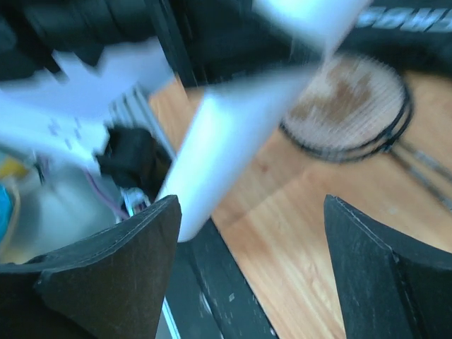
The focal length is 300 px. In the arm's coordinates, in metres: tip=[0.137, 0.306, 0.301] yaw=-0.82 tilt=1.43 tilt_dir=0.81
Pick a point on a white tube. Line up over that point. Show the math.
White tube: at (245, 106)
Going straight down, the gripper lands at: (330, 292)
Offset right in the image ≈ -0.010 m
Offset up in the image ≈ 0.092 m
Image right, in the arm's axes = (cos(yaw), sin(yaw)) = (cos(-0.82), sin(-0.82)) = (0.682, -0.731)
Image up, in the arm's axes = (-sin(yaw), cos(yaw)) = (0.731, 0.682)
Move = offset right × image right + offset up × image up = -0.010 × (0.682, -0.731) + 0.092 × (0.731, 0.682) = (0.060, 0.070) m
Goal = tip + move = (0.137, 0.306) + (0.060, 0.070) = (0.197, 0.376) m
Distance to move = √(0.060² + 0.070²) = 0.092 m
Lined up before moving (within 0.02 m)? 0.092 ≥ 0.02, so no
